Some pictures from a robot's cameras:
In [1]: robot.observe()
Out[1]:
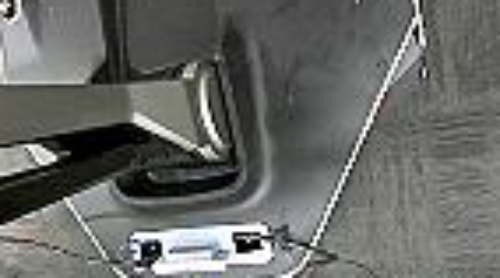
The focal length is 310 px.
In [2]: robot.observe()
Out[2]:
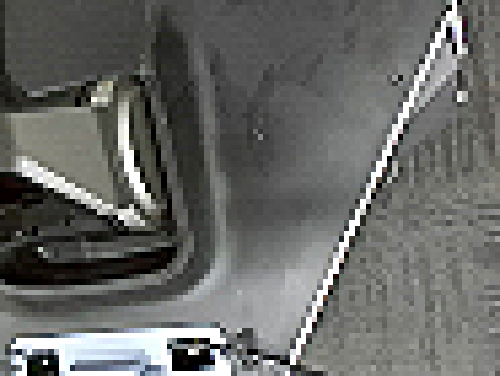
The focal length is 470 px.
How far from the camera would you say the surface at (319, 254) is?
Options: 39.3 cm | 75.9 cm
39.3 cm

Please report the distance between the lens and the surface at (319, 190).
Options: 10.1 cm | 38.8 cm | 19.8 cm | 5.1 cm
38.8 cm

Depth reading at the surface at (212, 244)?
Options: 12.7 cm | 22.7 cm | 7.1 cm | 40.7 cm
40.7 cm

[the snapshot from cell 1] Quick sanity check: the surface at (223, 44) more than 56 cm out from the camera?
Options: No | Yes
No

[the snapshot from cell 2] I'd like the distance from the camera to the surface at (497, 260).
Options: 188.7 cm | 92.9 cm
92.9 cm

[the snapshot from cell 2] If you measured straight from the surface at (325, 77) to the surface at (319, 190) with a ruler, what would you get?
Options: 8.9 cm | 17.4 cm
8.9 cm

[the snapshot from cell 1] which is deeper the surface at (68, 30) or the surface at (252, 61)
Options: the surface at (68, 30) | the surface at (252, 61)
the surface at (68, 30)

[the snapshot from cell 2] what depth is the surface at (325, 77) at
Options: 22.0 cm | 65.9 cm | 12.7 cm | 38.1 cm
38.1 cm

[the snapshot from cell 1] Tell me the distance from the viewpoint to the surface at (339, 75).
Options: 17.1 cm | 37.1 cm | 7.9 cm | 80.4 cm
37.1 cm

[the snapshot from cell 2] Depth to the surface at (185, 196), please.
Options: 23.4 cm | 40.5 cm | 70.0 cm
40.5 cm

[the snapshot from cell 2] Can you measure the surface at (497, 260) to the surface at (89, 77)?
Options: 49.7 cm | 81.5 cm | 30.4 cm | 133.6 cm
81.5 cm

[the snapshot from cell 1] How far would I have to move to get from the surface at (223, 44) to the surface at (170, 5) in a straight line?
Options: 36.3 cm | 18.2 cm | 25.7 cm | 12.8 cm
12.8 cm

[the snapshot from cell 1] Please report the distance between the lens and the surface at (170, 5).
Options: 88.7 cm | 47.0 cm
47.0 cm

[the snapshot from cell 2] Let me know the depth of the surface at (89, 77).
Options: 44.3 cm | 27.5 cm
44.3 cm

